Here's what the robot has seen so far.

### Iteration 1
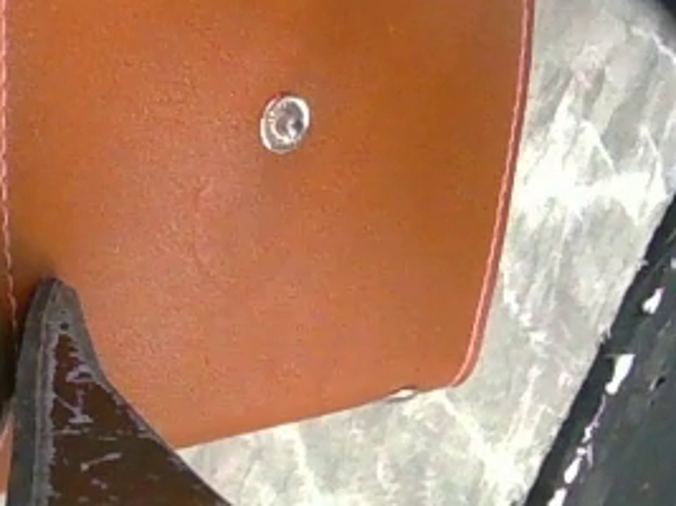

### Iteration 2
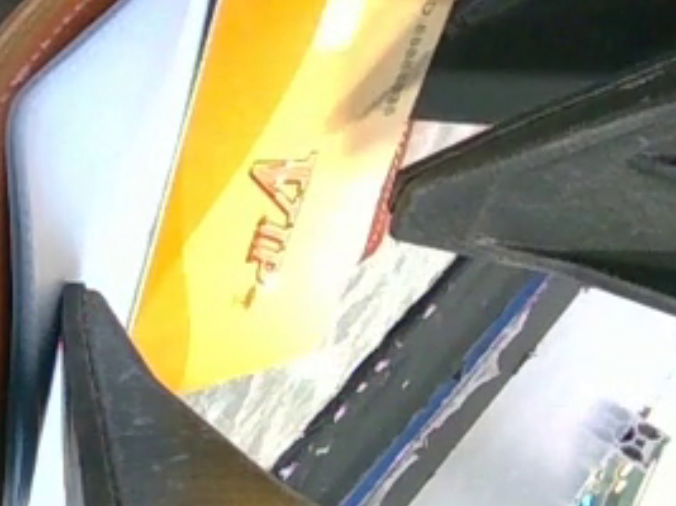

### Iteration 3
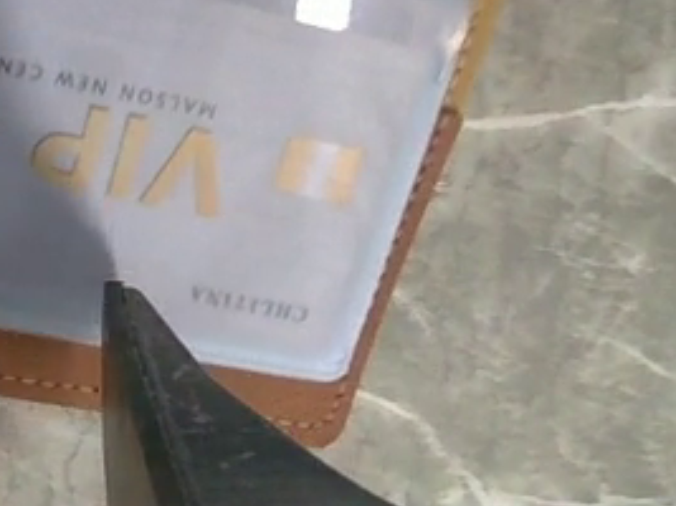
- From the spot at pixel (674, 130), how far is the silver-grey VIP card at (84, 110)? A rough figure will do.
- 9 centimeters
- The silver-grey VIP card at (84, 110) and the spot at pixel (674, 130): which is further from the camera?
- the spot at pixel (674, 130)
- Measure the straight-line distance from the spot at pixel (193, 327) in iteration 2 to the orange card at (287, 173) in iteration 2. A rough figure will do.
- 3 centimeters
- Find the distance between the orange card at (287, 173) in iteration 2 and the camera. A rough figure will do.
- 18 centimeters
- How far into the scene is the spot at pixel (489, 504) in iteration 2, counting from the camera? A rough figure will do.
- 57 centimeters
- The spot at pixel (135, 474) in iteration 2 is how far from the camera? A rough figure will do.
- 8 centimeters
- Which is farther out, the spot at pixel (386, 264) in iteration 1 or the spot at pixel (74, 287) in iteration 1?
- the spot at pixel (386, 264) in iteration 1
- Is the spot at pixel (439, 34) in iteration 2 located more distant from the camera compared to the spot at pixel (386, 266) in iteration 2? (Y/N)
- N
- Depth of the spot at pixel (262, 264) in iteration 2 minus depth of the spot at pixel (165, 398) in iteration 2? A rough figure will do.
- 9 centimeters
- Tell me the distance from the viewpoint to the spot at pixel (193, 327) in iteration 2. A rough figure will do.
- 19 centimeters
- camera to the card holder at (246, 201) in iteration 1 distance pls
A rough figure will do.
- 17 centimeters
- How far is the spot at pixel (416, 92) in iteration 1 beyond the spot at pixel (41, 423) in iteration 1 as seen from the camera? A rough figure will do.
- 9 centimeters
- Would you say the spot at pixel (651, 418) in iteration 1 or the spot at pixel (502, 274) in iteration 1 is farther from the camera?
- the spot at pixel (651, 418) in iteration 1
